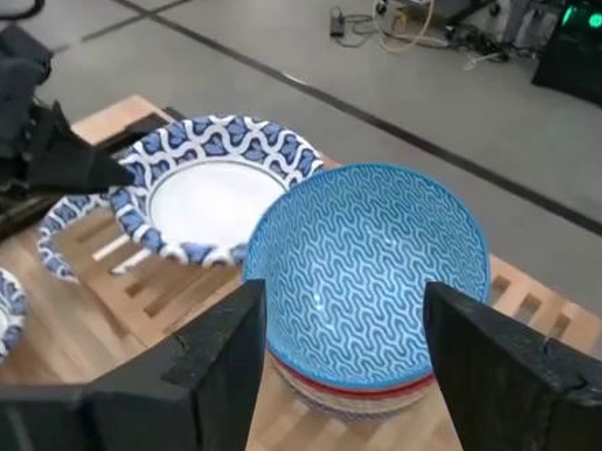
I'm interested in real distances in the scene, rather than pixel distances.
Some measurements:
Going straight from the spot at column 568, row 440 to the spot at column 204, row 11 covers 3.61m.
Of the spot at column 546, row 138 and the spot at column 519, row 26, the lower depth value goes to the spot at column 546, row 138.
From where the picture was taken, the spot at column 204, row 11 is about 3.22m away.
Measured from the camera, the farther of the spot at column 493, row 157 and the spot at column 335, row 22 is the spot at column 335, row 22.
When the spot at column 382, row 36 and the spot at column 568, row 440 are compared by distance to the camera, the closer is the spot at column 568, row 440.
